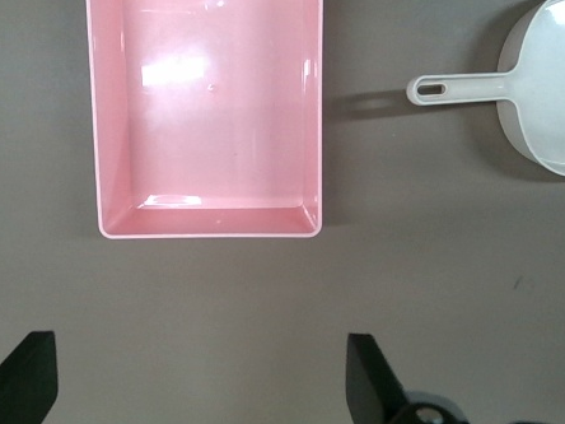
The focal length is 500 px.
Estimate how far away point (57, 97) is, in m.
0.61
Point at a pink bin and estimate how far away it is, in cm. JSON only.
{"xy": [205, 12], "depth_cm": 59.2}
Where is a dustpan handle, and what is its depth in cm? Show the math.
Position in the image: (474, 87)
Opposite edges: (406, 91), (505, 87)
Span in the image = √((505 - 406)² + (91 - 87)²) = 99 px
Real span ≈ 11.6 cm
Distance from the camera = focal length × real span / span in the image = 500 × 11.6 / 99 = 58.6 cm
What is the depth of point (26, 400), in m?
0.13
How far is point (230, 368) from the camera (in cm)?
65.3
